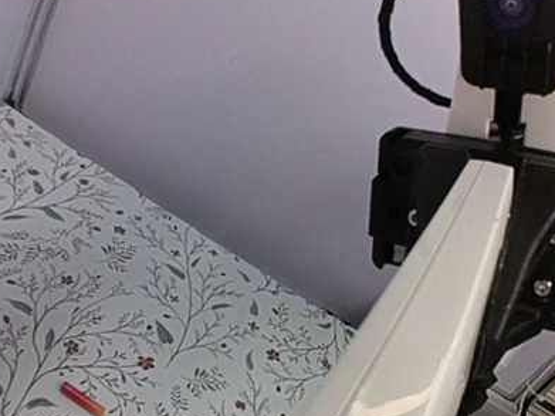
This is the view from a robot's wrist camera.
nearer the camera? the point at (260, 206) or the point at (277, 365)

the point at (277, 365)

What's the z-distance of the point at (290, 54) from the camera (centimetres)? A rough figure will do.

64 centimetres

Tell me the distance from the viewpoint to the point at (321, 57). Use centimetres. A rough figure will do.

63 centimetres

How far is the point at (110, 303) from me, looking through this camera (centimetres)? A rough figure will do.

49 centimetres

Find the depth of the point at (253, 83). Use centimetres. A rough figure will do.

67 centimetres

Can you tell how far the point at (206, 111) is from the camera (centimetres)? A rough figure will do.

70 centimetres

